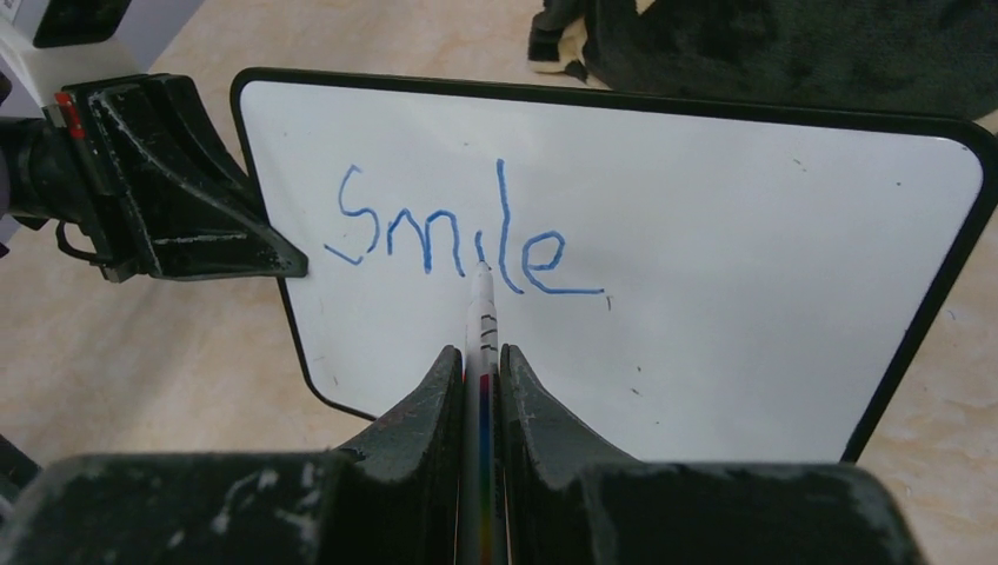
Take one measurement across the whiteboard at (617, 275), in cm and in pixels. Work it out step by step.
Actual span ≈ 27.4 cm
Endpoints: (304, 250), (941, 301)
Span in pixels = √((941 − 304)² + (301 − 250)²) = 639 px
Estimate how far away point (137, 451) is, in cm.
39.3
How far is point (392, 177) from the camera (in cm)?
22.9
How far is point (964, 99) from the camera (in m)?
0.26
